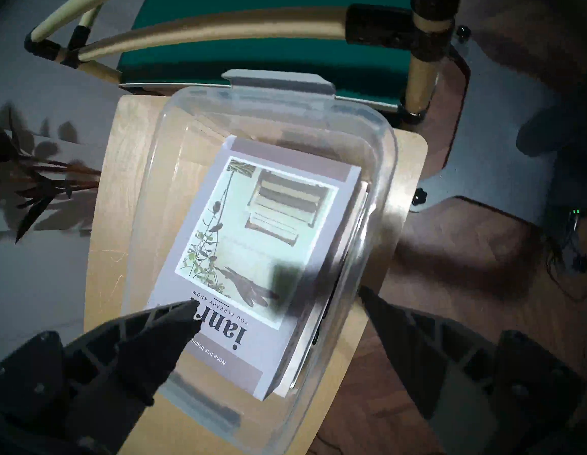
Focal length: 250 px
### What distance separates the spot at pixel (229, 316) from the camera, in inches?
9.3 inches

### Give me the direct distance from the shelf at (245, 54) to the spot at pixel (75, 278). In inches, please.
80.0 inches

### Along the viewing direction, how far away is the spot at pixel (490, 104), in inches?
32.8 inches

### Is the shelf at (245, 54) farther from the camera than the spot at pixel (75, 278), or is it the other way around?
the spot at pixel (75, 278)

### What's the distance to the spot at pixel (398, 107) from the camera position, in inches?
11.0 inches

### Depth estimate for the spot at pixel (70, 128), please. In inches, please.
51.6 inches

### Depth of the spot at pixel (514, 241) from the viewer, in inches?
34.7 inches

